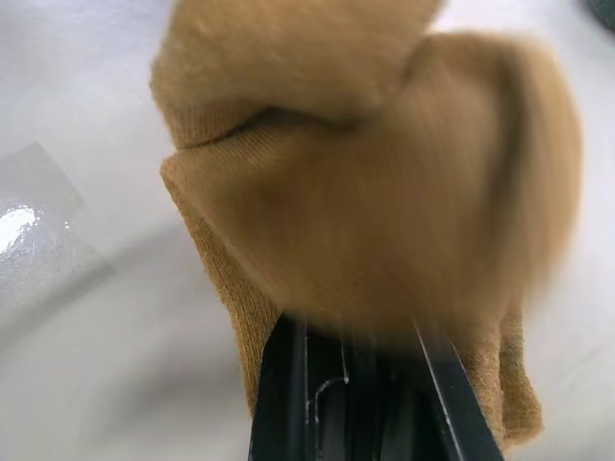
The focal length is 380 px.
Q: Is the surface at [205, 380] nearer than 80 mm to the camera or not?
[A] No [B] Yes
A: [A]
Q: For this image, determine the depth of the surface at [272, 389].
[A] 40 mm [B] 59 mm [C] 28 mm
A: [B]
Q: Q: distance between the surface at [366, 437] and the surface at [16, 91]?
[A] 160 mm [B] 113 mm
A: [A]
